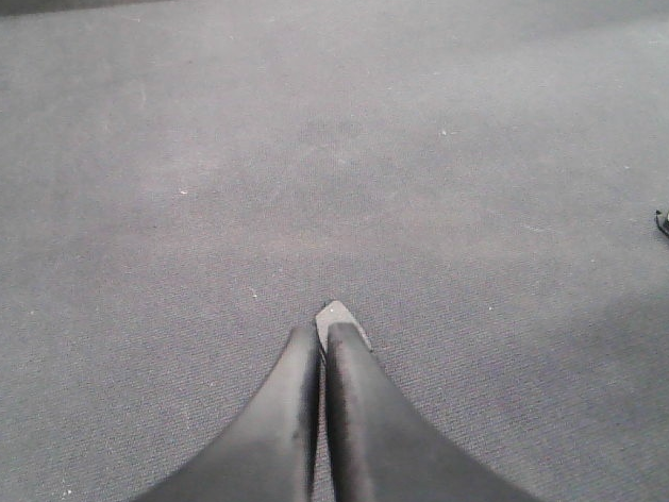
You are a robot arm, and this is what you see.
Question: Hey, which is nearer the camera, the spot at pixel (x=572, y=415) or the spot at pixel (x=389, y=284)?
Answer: spot at pixel (x=572, y=415)

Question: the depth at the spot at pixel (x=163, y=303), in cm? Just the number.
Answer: 39.6

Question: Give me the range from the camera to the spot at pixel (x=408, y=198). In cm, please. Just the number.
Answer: 48.0

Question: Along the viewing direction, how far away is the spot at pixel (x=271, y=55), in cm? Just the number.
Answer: 64.6

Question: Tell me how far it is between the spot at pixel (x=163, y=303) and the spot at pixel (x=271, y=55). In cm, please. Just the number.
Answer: 38.1

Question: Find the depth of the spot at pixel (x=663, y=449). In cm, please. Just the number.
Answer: 33.8

